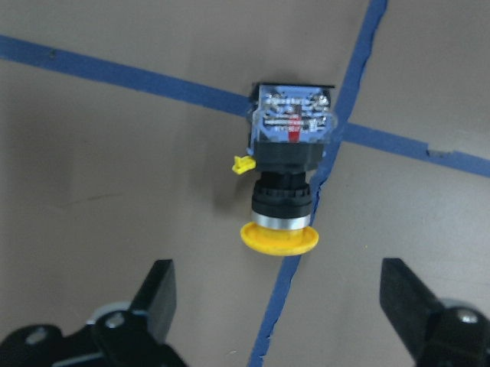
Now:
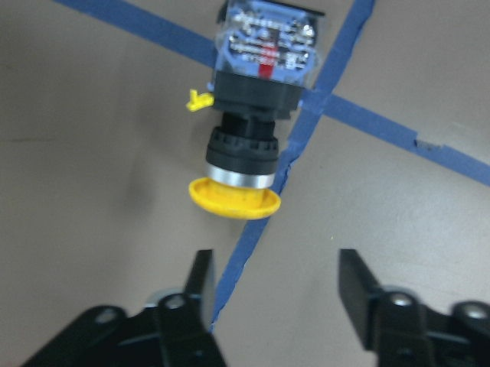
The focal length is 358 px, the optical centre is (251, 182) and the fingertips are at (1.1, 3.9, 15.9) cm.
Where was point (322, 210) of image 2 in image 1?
[354, 223]
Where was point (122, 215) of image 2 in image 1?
[184, 259]
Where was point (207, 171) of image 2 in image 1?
[255, 219]
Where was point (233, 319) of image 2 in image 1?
[287, 331]
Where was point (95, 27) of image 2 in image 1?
[149, 100]
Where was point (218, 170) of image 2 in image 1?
[264, 217]
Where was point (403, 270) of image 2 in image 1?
[437, 267]
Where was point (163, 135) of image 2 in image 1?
[213, 190]
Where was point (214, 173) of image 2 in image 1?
[261, 220]
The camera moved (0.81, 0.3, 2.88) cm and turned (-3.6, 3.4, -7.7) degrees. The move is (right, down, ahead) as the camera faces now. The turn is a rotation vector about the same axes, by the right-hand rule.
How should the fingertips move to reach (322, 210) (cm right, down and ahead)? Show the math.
Match in image 1: (354, 223)
Lens distortion: small
Corrected for the turn = (354, 223) rotated by (3.6, -3.4, 7.7) degrees = (326, 212)
Shift in x = 326 - 322 = 4 px, too small to triangulate
Estimated depth ≈ 18.9 cm
Right of the camera = (x - centre x) × depth / focal length = (322 - 251) × 18.9 / 358 = 3.7 cm
Down from the camera = (y - centre y) × depth / focal length = (210 - 182) × 18.9 / 358 = 1.5 cm
From the fingertips = (right, down, depth) - fingertips = (3.7, 1.5, 18.9) - (1.1, 3.9, 15.9) = (2.6, -2.4, 3.0) cm
Between the fingers? no
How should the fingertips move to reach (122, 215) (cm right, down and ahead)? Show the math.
Match in image 1: (184, 259)
Lens distortion: small
Corrected for the turn = (184, 259) rotated by (3.6, -3.4, 7.7) degrees = (154, 226)
Shift in x = 154 - 122 = 32 px
Pixels from centre = 154 - 251 = -97 px
Depth = (focal length × move right - pixels from centre × move ahead) / shift = (358 × 0.81 - (-97) × 2.88) / 32 = (289.98 - (-279.36)) / 32 = 569.34 / 32 = 17.8 cm
Right of the camera = (x - centre x) × depth / focal length = (122 - 251) × 17.8 / 358 = -6.4 cm
Down from the camera = (y - centre y) × depth / focal length = (215 - 182) × 17.8 / 358 = 1.6 cm
From the fingertips = (right, down, depth) - fingertips = (-6.4, 1.6, 17.8) - (1.1, 3.9, 15.9) = (-7.5, -2.3, 1.9) cm
Between the fingers? no
